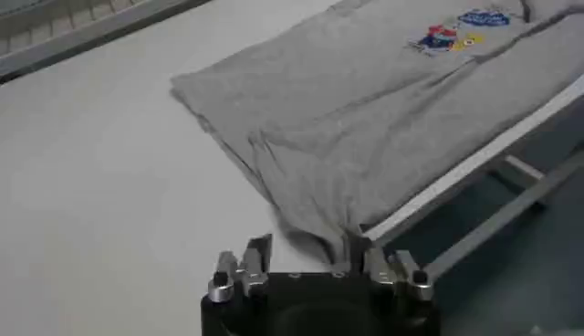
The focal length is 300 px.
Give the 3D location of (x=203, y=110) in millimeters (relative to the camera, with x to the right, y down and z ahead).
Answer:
(-116, -80, 390)

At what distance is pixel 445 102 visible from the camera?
0.34 m

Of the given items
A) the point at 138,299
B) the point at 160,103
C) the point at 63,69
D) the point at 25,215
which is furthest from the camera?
the point at 63,69

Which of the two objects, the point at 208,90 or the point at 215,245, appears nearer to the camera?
the point at 215,245

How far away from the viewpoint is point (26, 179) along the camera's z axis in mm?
388

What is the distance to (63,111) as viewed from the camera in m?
0.45

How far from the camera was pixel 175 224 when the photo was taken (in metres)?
0.32

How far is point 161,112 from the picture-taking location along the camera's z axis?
42.1 cm

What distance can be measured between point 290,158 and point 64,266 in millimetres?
263

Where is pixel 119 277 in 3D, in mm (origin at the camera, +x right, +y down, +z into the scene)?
(-171, 104, 296)

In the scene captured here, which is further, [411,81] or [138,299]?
[411,81]

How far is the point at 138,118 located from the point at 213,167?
0.512ft

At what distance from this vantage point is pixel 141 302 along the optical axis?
0.28 metres

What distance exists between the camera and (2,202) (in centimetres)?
37.2

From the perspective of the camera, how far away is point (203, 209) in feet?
1.07

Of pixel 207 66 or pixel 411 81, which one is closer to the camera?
pixel 411 81

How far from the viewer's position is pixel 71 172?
0.39 m

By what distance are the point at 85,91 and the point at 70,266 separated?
28.9 centimetres

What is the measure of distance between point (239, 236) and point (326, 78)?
9.07 inches

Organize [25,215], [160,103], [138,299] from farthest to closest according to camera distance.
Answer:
[160,103], [25,215], [138,299]

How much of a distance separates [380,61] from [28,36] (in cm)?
94.0

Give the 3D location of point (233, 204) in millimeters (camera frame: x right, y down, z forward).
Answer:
(-64, 35, 323)

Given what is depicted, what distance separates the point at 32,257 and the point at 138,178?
0.13 m
